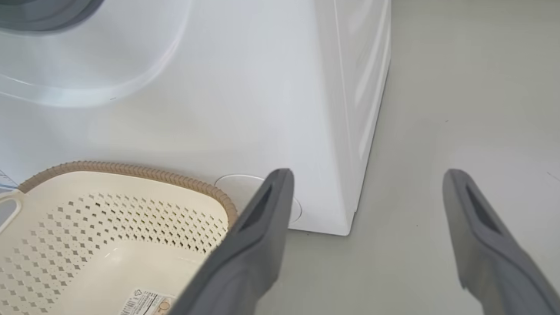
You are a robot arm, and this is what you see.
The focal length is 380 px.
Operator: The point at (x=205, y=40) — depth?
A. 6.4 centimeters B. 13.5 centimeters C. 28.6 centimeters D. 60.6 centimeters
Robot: C
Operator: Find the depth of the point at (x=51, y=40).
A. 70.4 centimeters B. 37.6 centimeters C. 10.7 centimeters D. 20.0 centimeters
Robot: B
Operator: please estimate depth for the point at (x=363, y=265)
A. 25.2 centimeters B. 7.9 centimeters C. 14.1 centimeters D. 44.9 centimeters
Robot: D
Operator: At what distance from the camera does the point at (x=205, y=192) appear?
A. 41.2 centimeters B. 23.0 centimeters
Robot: A
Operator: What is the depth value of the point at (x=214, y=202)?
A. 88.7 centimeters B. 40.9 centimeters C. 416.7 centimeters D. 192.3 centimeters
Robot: B
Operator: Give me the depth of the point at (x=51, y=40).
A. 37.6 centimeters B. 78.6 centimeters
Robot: A
